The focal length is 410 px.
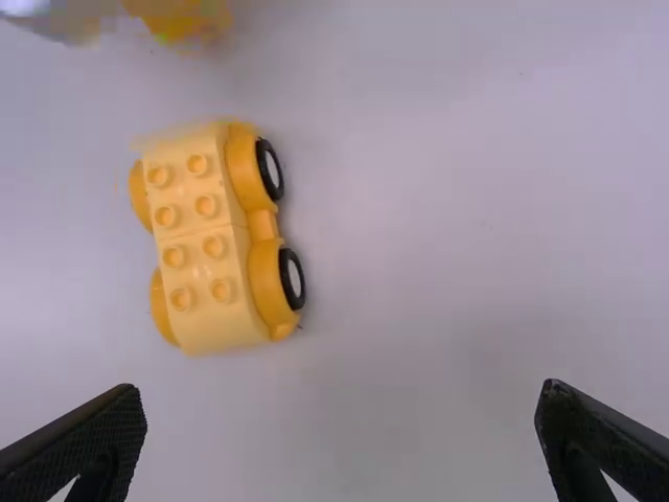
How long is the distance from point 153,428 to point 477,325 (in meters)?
0.159

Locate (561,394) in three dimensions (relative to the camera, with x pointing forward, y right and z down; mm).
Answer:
(84, 47, 29)

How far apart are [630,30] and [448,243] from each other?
11.8 centimetres

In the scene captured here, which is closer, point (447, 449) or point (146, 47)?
point (447, 449)

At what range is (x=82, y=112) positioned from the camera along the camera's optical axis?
208 mm

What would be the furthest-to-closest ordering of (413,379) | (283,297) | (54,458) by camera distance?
(413,379) > (283,297) > (54,458)

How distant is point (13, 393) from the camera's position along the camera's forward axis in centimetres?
20.7

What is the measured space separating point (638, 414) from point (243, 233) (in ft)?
0.579

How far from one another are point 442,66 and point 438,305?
4.22 inches

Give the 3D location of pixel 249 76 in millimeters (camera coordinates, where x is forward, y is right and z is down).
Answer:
(196, -42, -86)

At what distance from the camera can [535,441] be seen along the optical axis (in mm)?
171

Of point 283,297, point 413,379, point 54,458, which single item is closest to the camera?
point 54,458

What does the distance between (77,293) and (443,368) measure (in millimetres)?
181

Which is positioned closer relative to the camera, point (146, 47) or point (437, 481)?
point (437, 481)

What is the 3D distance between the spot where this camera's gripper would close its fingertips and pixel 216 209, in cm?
8.8

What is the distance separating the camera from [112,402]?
0.084 m

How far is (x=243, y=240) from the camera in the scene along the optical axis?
15.9cm

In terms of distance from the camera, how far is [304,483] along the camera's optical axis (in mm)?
184

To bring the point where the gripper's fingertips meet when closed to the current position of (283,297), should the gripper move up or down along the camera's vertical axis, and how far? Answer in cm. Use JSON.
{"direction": "up", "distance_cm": 1.9}

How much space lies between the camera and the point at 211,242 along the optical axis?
15.3cm

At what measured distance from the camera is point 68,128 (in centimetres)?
20.9

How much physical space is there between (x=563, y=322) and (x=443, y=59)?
0.127 meters

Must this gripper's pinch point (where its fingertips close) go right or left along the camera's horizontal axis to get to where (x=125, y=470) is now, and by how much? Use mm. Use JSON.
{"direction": "left", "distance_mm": 46}

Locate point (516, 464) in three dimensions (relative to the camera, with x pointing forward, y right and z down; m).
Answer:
(0.172, 0.077, 0.088)

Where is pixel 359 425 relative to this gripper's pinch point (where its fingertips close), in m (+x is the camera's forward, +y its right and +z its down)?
(0.087, 0.010, 0.040)

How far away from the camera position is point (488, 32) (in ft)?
0.594

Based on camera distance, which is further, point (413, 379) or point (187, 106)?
point (187, 106)
